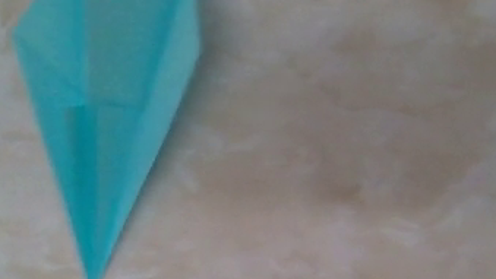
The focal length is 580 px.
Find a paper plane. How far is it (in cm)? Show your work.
Position in the image: (109, 37)
Opposite edges: (20, 61), (169, 129)
Apparent size = √((169 − 20)² + (129 − 61)²) = 164 px
Actual size ≈ 8.8 cm
Distance from the camera = focal length × actual size / apparent size = 580 × 8.8 / 164 = 31.1 cm
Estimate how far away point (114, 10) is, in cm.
30.3
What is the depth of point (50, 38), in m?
0.303
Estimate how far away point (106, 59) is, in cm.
29.4
